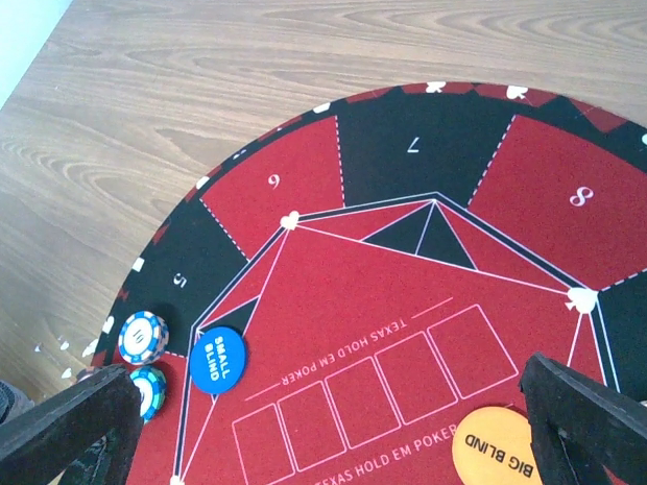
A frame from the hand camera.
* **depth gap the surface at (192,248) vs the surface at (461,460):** 5 inches
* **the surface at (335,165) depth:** 13 inches
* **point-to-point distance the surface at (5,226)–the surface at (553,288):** 22 inches
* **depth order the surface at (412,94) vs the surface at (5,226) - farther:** the surface at (5,226)
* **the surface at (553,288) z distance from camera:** 9 inches
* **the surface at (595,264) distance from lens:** 9 inches
